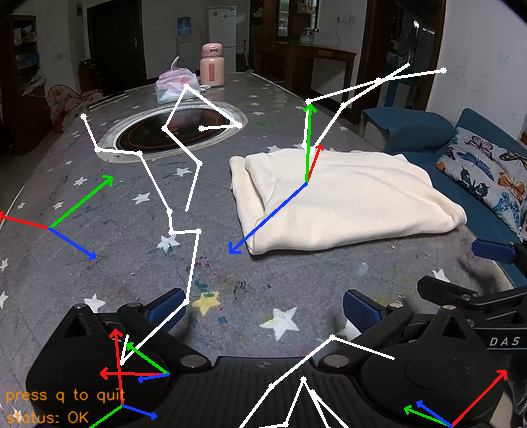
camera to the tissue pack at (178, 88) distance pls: 21.3 inches.
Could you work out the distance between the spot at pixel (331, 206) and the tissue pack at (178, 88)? 21.9 inches.
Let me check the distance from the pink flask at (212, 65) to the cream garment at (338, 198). 25.4 inches.
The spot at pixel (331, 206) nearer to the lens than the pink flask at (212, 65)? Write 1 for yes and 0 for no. 1
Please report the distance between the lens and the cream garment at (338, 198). 9.7 inches.
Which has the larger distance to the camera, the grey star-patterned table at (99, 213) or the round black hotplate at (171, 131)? The round black hotplate.
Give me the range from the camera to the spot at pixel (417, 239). 9.5 inches.
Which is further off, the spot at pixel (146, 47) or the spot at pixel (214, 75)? The spot at pixel (146, 47).
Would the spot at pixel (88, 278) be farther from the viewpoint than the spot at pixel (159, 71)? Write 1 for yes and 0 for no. 0
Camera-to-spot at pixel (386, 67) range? 82.5 inches.
